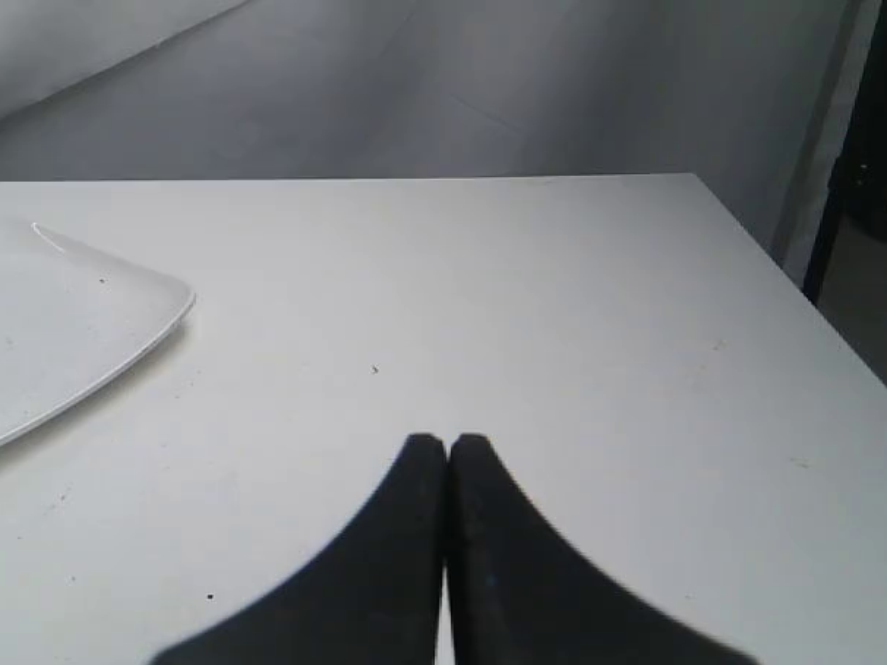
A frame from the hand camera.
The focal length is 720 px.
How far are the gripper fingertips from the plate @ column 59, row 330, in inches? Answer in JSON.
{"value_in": 15.8}
